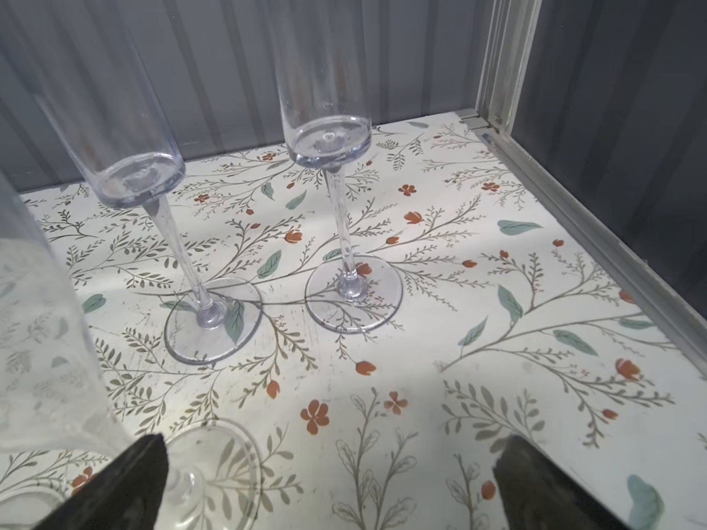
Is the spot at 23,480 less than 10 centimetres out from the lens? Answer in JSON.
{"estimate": false}

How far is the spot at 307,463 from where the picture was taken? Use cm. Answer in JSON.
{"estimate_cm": 17.8}

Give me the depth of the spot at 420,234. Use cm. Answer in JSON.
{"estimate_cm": 28.7}

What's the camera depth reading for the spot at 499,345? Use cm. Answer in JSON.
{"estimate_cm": 21.5}

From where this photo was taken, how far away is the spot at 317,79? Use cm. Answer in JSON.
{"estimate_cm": 14.8}

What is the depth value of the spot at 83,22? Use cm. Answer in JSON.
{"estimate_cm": 11.5}

